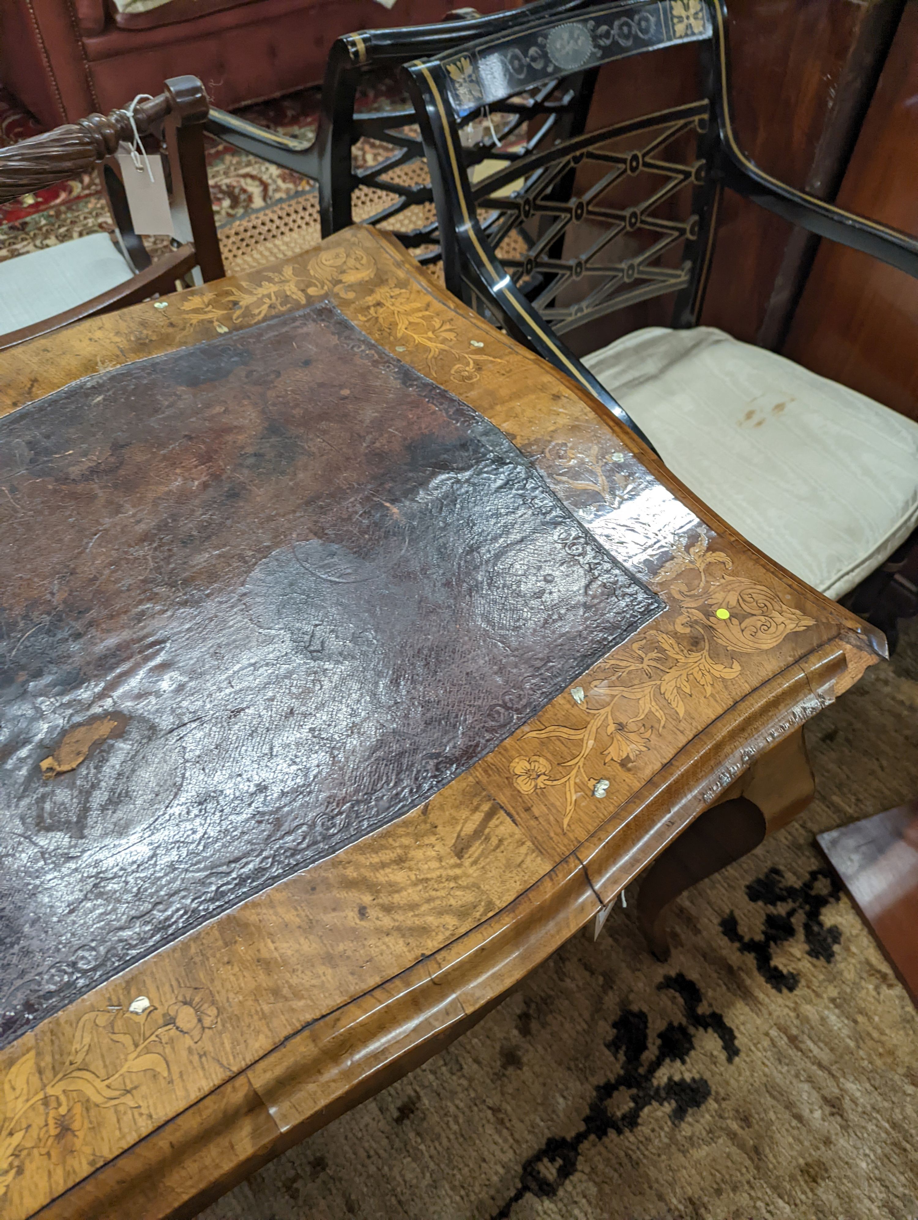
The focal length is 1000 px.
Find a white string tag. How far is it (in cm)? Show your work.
Pixel: (144, 183)
Edge pixels: (131, 103), (155, 234)
Apparent size = sqrt((155 - 131)**2 + (234 - 103)**2) = 133 px
Physical size ~ 12.0 cm
Depth = focal length * physical size / apparent size = 1000 * 12.0 / 133 = 90.2 cm
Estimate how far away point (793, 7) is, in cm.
100.7
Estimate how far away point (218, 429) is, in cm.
75.5
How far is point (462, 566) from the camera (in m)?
0.687
